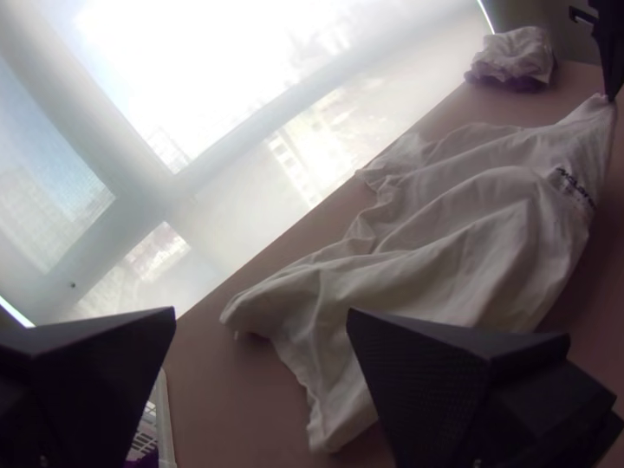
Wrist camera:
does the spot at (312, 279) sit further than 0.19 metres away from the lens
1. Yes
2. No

1

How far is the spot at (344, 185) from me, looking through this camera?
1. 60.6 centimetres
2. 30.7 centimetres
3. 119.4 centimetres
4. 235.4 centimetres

1

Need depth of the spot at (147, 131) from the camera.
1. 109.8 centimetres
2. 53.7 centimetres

2

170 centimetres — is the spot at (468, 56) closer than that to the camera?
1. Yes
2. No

1

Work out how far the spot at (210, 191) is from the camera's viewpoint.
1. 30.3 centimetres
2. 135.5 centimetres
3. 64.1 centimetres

3

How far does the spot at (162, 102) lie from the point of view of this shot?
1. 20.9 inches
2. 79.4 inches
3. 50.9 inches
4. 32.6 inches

1

